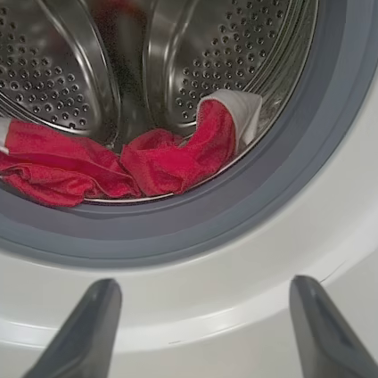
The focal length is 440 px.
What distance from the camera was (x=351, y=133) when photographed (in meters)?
0.302

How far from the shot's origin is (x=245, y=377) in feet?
1.353

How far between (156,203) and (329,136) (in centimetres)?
14.4

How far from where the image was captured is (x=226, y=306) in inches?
14.89

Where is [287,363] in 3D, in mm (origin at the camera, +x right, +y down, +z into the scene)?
(97, 171, 404)

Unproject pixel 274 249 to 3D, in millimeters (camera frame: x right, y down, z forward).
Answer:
(70, 49, 349)

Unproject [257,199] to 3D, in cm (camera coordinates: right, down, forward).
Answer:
(5.3, 0.8, 33.1)

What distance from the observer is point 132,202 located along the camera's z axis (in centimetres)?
37.0

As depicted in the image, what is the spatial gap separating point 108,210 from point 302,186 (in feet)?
0.502

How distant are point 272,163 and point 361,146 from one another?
0.064 meters

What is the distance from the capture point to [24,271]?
0.351 meters

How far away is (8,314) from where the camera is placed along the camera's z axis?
367mm

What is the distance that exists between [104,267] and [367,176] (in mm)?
217

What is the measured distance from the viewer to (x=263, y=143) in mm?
354

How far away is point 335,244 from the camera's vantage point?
1.127ft

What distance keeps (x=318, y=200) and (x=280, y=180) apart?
34mm

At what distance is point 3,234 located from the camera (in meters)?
0.333

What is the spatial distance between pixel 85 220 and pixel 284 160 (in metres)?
0.161
